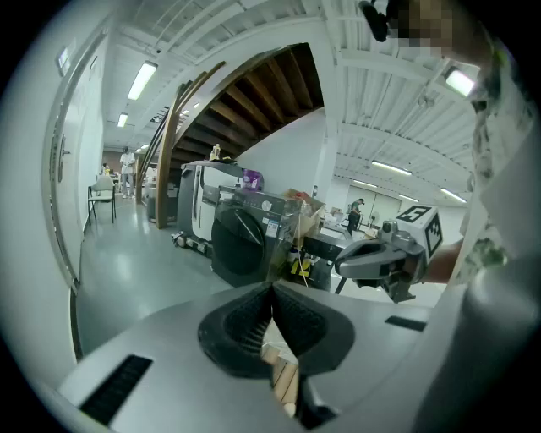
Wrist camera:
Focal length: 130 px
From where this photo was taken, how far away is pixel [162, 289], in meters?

0.755 m from the camera.

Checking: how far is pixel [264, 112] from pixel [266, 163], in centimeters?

Somewhere around 91.4 cm.

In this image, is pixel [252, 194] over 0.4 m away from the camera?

Yes

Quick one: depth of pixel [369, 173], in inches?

The camera is 156.3 in from pixel [369, 173].

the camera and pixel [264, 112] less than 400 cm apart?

Yes

